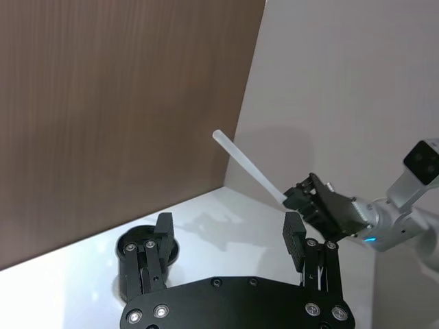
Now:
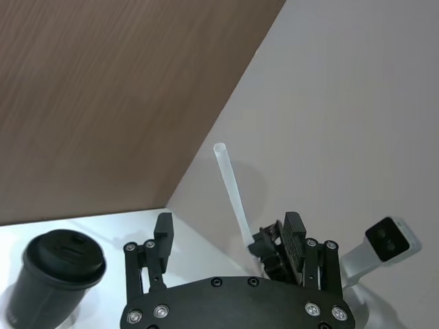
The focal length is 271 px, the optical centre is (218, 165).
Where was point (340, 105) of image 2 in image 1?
[367, 34]
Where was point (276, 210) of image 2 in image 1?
[327, 161]
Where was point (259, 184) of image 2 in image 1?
[303, 140]
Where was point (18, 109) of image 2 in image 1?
[77, 141]
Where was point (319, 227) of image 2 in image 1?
[376, 167]
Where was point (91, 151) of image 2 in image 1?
[142, 156]
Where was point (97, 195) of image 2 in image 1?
[159, 191]
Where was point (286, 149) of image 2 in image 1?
[321, 99]
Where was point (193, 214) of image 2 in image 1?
[249, 185]
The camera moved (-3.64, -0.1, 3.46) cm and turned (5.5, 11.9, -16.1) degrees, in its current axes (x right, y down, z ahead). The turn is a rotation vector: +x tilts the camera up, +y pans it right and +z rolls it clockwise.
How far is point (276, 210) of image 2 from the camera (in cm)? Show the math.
In image 1: (327, 161)
Lens distortion: small
Without the rotation = (327, 161) rotated by (-5.5, -11.9, 16.1) degrees = (261, 208)
Shift in x = 261 - 276 = -15 px
Pixels from centre = 261 - 218 = 43 px
Depth = (focal length · move right - pixels from centre · move ahead) / shift = (271 · (-3.64) - 43 · 3.46) / (-15) = (-986.44 - 148.78) / (-15) = -1135.22 / (-15) = 75.7 cm
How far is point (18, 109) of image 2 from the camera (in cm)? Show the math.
In image 1: (77, 141)
Lens distortion: small
Without the rotation = (77, 141) rotated by (-5.5, -11.9, 16.1) degrees = (9, 114)
Shift in x = 9 - 18 = -9 px, too small to triangulate
Depth by eye ≈ 35.4 cm
